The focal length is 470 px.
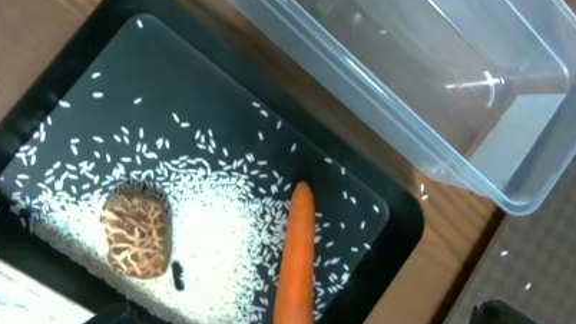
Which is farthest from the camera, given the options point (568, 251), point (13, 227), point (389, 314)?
point (568, 251)

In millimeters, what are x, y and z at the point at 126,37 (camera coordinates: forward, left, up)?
(325, 111, 85)

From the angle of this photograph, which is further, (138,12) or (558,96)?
(558,96)

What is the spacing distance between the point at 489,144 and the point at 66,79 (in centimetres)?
32.5

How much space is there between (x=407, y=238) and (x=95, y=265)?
0.228 meters

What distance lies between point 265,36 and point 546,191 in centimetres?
22.5

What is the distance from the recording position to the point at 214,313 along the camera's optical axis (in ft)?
1.143

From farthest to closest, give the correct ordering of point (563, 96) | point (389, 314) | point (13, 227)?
point (389, 314) → point (563, 96) → point (13, 227)

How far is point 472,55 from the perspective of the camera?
0.393 m

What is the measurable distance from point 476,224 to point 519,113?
10.3 centimetres

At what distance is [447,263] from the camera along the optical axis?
0.402 m

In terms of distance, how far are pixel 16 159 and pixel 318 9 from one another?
23.8 cm

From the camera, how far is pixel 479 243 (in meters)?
0.409

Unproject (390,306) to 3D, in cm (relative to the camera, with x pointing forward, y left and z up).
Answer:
(39.1, -8.7, -12.2)

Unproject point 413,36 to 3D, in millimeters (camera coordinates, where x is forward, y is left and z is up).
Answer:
(378, -103, 103)

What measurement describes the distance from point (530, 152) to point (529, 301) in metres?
0.171

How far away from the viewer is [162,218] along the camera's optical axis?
12.62 inches

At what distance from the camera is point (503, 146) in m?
0.364

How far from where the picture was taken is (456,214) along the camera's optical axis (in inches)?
15.80

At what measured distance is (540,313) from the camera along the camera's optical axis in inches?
16.80

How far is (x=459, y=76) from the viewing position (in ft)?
1.286

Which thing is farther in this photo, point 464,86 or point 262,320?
point 464,86

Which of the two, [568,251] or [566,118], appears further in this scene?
[568,251]
